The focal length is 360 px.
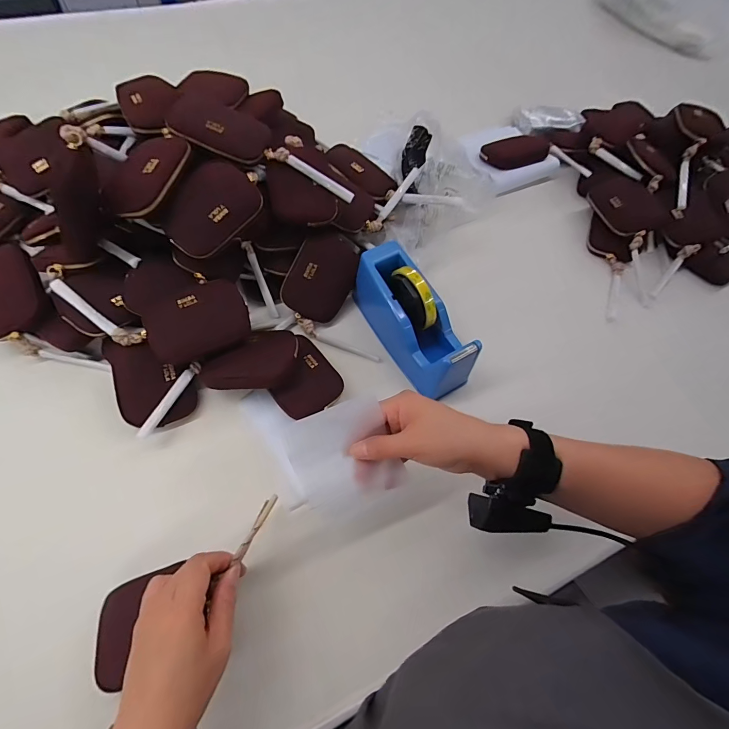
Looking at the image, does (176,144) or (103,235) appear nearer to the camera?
(176,144)

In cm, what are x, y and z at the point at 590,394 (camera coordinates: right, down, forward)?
(73.6, 9.8, 118.7)

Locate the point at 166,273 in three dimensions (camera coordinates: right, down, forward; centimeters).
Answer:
(-24.6, -11.3, 45.3)

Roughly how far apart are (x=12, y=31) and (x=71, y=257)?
89.6 centimetres

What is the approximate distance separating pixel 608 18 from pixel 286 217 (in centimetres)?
131.2

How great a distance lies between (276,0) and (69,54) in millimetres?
617

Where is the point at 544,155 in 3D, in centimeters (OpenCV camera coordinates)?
(34.1, -39.7, 69.2)

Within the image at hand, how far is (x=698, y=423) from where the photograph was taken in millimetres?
1029

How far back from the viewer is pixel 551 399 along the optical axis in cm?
130.8

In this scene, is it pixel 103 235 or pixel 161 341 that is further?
pixel 103 235

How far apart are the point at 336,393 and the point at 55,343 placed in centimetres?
37.0

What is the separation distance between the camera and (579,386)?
119.5 cm

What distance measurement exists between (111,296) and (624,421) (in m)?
1.409

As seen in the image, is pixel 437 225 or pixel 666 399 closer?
pixel 437 225

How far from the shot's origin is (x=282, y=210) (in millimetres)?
471

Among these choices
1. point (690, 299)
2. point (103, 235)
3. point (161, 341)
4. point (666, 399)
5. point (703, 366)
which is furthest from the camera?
point (666, 399)

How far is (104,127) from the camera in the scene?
0.520 metres

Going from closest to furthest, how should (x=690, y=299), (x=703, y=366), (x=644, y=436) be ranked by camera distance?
1. (x=690, y=299)
2. (x=703, y=366)
3. (x=644, y=436)

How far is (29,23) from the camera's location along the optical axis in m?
0.888

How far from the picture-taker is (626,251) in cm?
60.6

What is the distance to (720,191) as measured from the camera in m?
0.652

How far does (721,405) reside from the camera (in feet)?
3.073

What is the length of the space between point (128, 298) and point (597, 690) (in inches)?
21.68
